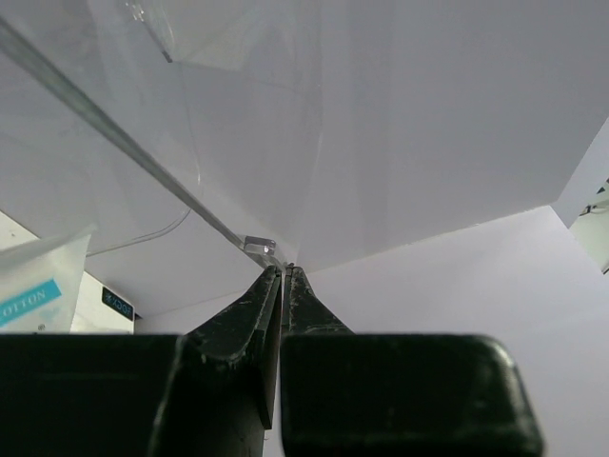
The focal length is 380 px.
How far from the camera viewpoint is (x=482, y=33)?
1.446 feet

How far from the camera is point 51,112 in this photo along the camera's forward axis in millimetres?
370

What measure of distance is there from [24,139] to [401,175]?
1.717ft

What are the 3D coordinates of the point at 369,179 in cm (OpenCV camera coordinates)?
(12.0, -8.7, 62.0)

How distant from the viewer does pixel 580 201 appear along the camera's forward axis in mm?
1024

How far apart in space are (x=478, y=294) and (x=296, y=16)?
0.607 m

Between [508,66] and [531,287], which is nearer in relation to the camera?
[508,66]

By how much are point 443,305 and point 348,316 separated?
18.9cm

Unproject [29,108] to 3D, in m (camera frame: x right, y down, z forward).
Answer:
(-0.261, -0.121, 0.360)

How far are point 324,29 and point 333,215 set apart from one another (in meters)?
0.340

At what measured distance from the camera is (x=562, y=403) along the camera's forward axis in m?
0.616

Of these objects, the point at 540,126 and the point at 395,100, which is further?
the point at 540,126

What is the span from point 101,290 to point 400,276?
0.585 metres

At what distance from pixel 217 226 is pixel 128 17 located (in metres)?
0.371

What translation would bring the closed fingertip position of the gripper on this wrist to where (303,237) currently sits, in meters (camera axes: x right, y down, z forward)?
(0.016, -0.006, 0.567)

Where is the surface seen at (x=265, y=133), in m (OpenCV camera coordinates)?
(-0.042, -0.128, 0.486)

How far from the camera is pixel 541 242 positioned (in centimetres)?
75.2

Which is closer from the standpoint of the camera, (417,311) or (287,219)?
(287,219)

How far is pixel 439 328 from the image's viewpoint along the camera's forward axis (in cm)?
71.6

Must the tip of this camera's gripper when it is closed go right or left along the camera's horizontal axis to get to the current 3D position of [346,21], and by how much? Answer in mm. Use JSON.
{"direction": "right", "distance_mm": 58}

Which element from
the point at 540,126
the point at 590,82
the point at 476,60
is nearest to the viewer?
the point at 476,60

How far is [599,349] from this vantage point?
25.21 inches

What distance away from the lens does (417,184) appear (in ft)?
2.142

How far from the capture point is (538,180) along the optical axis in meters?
0.713

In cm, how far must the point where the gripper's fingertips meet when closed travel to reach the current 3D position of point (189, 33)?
27.9

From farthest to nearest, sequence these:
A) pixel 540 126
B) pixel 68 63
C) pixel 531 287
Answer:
1. pixel 531 287
2. pixel 540 126
3. pixel 68 63

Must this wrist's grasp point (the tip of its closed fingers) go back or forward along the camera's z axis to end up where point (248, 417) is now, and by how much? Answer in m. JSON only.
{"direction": "back", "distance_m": 0.086}
